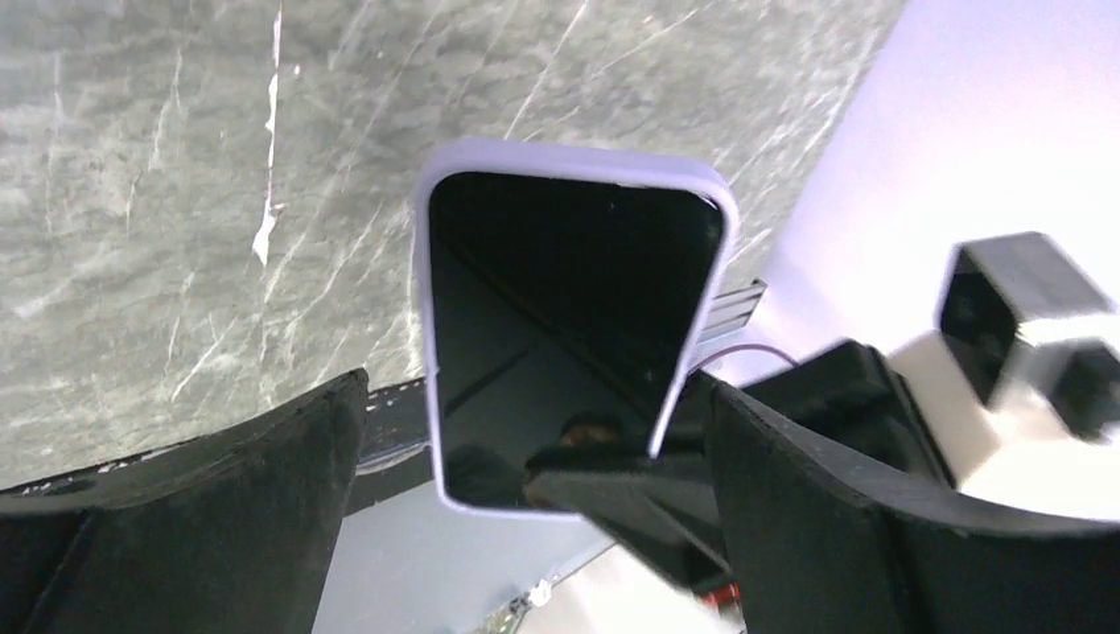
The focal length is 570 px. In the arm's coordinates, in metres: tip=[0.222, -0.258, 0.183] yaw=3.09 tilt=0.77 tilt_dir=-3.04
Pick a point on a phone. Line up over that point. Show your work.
Phone: at (568, 304)
Spot straight below the gripper: (501, 357)
Gap right in the image ≈ 0.014 m
Gap up in the image ≈ 0.019 m
Image right, in the arm's axes = (cos(yaw), sin(yaw)) = (cos(3.09), sin(3.09)) = (-0.999, 0.052)
Image up, in the arm's axes = (-sin(yaw), cos(yaw)) = (-0.052, -0.999)
Move = gap right · image right + gap up · image up = 0.014 · (-0.999, 0.052) + 0.019 · (-0.052, -0.999) = (-0.015, -0.018) m
New position = tip + move = (0.222, -0.258) + (-0.015, -0.018) = (0.207, -0.276) m
Length of the move = √((-0.015)² + (-0.018)²) = 0.023 m
Lined up to begin with (within 0.02 m)? 0.023 ≥ 0.02, so no
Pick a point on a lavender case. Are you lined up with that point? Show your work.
Lavender case: at (568, 157)
Spot straight below the gripper: (501, 357)
Gap right in the image ≈ 0.017 m
Gap up in the image ≈ 0.057 m
Image right, in the arm's axes = (cos(yaw), sin(yaw)) = (cos(3.09), sin(3.09)) = (-0.999, 0.052)
Image up, in the arm's axes = (-sin(yaw), cos(yaw)) = (-0.052, -0.999)
Move = gap right · image right + gap up · image up = 0.017 · (-0.999, 0.052) + 0.057 · (-0.052, -0.999) = (-0.020, -0.056) m
New position = tip + move = (0.222, -0.258) + (-0.020, -0.056) = (0.202, -0.314) m
Length of the move = √((-0.020)² + (-0.056)²) = 0.059 m
Lined up (within 0.02 m)? 0.059 ≥ 0.02, so no
